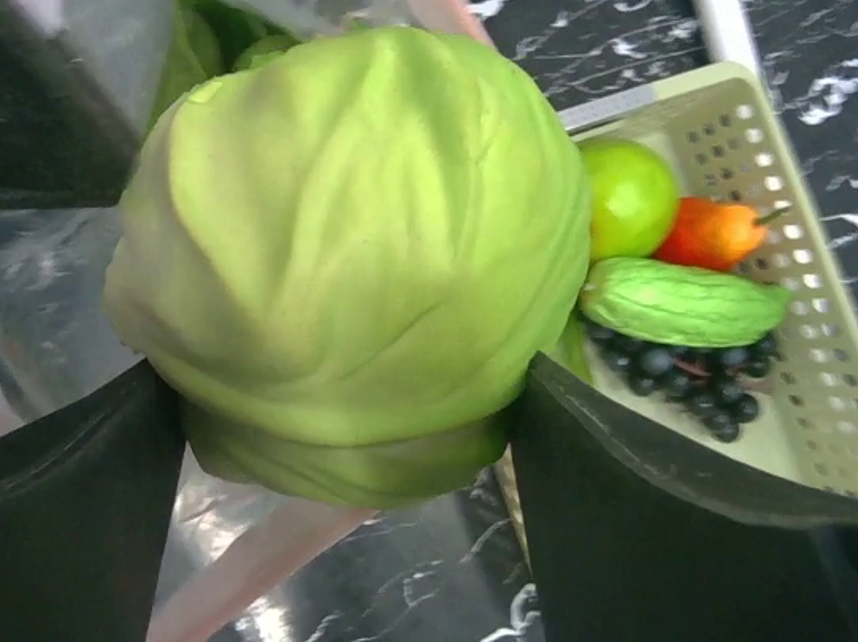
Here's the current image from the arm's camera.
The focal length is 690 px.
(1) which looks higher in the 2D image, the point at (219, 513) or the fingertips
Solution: The fingertips.
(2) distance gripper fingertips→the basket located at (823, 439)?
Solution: 0.401 metres.
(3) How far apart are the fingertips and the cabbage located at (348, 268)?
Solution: 0.051 metres.
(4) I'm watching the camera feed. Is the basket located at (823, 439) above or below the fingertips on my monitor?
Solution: Below.
